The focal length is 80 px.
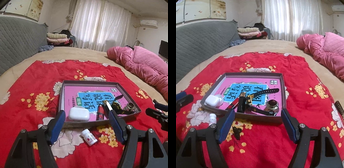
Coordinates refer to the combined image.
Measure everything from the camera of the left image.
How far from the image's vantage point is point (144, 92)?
44.8cm

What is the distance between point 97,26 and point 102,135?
119.13 inches

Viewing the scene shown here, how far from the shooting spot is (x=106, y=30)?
2343mm

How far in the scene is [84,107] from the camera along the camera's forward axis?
0.906 ft

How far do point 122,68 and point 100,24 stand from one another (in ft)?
7.684

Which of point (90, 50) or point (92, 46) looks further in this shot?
point (92, 46)

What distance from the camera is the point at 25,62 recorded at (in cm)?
61.9

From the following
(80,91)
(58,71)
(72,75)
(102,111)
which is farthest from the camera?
(58,71)

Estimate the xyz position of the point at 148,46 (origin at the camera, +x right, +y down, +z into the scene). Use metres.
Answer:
(2.215, -1.374, 1.842)

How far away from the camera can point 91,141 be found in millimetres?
163

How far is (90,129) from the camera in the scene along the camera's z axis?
0.212 meters

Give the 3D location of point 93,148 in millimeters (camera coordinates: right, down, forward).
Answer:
(24, 171, 159)

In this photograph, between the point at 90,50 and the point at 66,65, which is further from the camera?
the point at 90,50

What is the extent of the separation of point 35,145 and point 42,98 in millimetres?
184

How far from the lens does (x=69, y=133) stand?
189 mm

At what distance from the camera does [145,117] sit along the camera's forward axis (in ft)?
0.821

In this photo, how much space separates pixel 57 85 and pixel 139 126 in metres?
0.403

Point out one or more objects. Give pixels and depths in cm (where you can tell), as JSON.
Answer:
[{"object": "white pill bottle", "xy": [89, 137], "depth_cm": 17.2}, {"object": "grey padded headboard", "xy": [11, 41]}, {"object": "pink book", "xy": [75, 95], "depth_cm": 32.8}, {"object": "pink quilt", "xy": [146, 68], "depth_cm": 65.1}, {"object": "shallow grey box", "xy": [84, 124], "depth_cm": 20.2}, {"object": "red lighter", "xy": [100, 113], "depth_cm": 24.5}]
